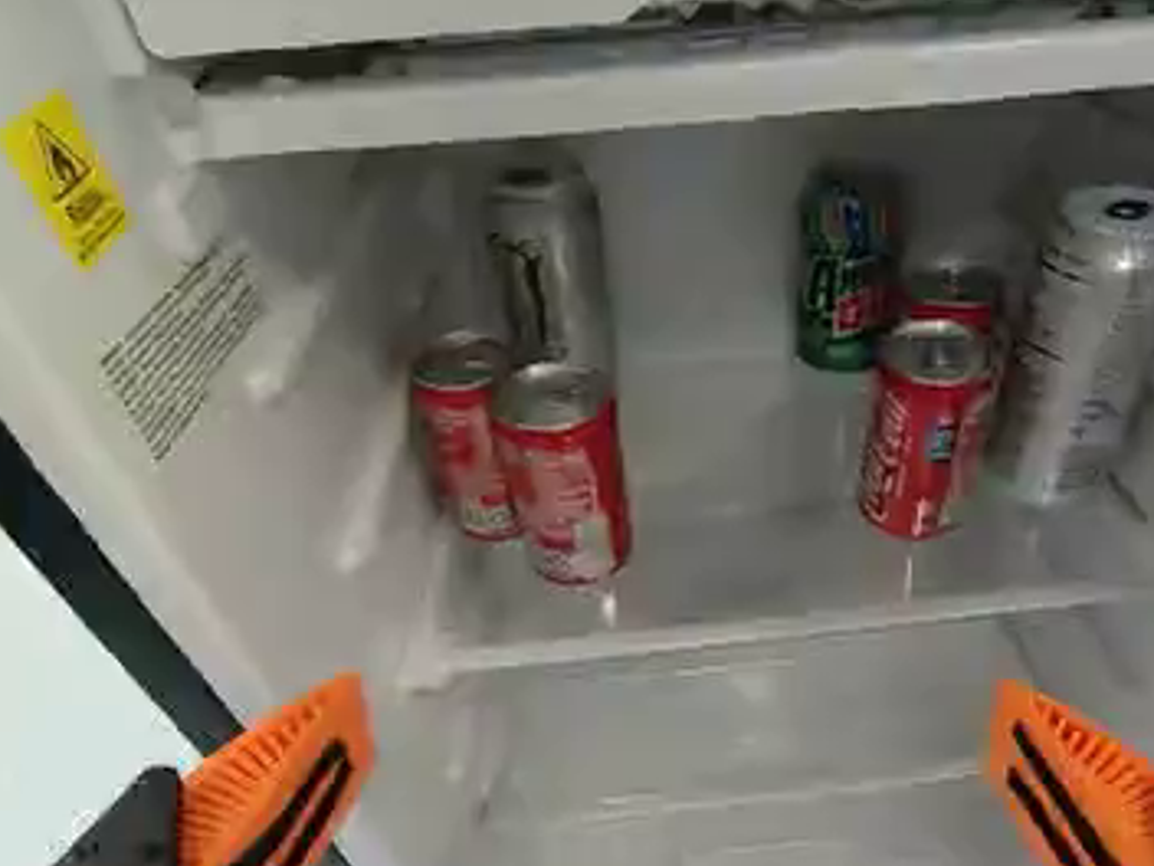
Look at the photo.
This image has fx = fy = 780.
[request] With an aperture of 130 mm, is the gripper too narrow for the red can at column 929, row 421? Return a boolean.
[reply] False
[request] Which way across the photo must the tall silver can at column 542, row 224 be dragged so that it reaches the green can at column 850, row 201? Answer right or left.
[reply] Right.
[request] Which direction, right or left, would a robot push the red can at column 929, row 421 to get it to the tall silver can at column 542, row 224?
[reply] Left.
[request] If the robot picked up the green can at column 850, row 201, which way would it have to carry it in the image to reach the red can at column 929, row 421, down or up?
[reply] Down.
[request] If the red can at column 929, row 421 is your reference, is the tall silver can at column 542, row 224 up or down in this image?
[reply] Up.
